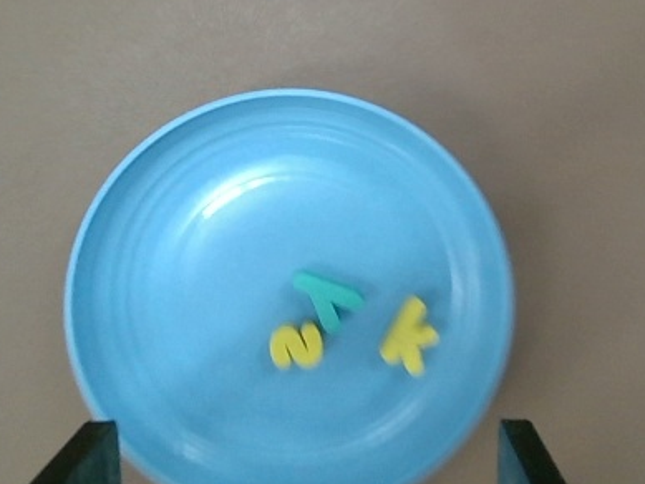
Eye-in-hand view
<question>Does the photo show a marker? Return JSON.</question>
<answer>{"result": false}</answer>
